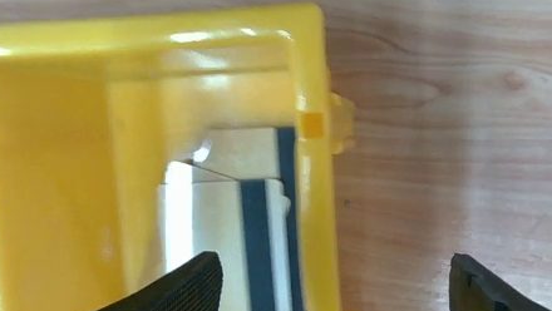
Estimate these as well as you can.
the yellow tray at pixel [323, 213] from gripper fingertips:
1.9 centimeters.
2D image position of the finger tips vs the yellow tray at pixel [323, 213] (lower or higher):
Lower.
